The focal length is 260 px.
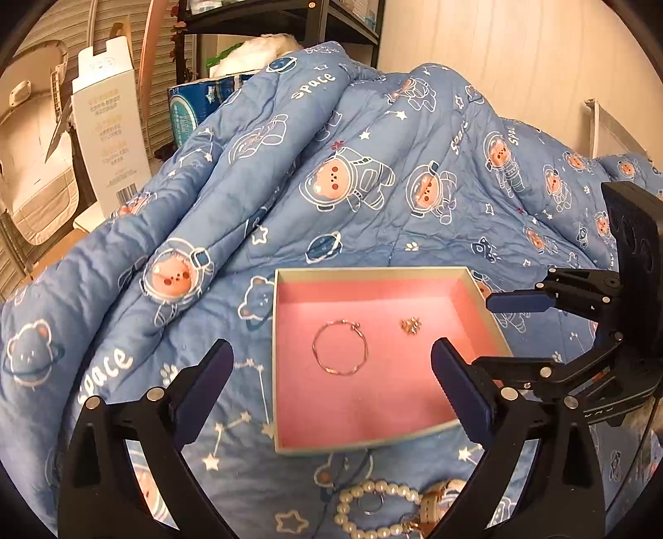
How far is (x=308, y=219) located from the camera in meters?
0.281

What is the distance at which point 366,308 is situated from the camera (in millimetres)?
256

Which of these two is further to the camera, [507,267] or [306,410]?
[507,267]

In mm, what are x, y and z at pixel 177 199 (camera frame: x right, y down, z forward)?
(-163, -73, 230)

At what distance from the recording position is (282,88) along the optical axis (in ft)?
0.977

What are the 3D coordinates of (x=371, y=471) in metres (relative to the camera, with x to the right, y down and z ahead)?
(0.030, 0.152, 0.144)

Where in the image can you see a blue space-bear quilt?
(331, 187)

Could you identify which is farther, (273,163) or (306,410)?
(273,163)

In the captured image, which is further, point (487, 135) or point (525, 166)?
point (525, 166)

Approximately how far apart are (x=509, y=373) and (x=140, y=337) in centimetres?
26.4

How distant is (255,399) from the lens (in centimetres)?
17.6

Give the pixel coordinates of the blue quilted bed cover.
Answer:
(289, 173)

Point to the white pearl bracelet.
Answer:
[373,509]

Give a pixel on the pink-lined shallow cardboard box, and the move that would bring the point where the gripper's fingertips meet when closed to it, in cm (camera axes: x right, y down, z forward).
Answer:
[289,449], offset (-2.3, 6.9, -1.2)

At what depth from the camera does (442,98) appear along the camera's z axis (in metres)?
0.290

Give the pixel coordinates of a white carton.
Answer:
[110, 125]

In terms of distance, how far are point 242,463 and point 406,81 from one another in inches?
18.88

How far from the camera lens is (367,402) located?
18.8cm

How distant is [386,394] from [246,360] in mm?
123

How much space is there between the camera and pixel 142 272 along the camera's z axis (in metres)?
0.192

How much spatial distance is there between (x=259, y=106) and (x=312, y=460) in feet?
1.328

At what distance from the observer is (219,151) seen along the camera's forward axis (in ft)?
0.962

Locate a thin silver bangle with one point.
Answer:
(339,348)
